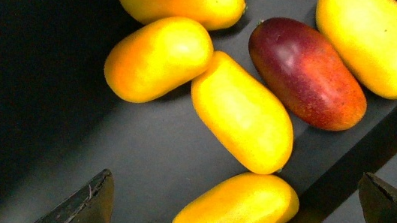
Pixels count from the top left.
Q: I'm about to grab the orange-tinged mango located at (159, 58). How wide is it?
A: 5.6 cm
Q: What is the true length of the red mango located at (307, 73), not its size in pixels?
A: 11.1 cm
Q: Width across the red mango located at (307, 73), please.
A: 5.8 cm
